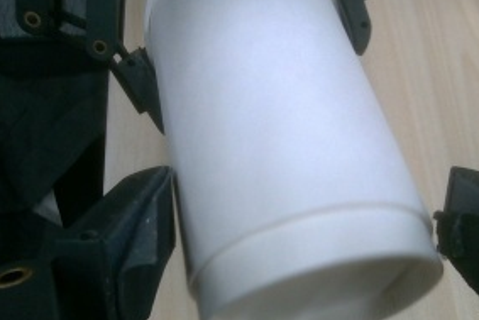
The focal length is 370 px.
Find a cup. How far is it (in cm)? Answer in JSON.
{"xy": [297, 178], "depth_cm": 7.4}
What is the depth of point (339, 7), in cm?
14.4
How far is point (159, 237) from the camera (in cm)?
8.2
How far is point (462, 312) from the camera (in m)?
0.208
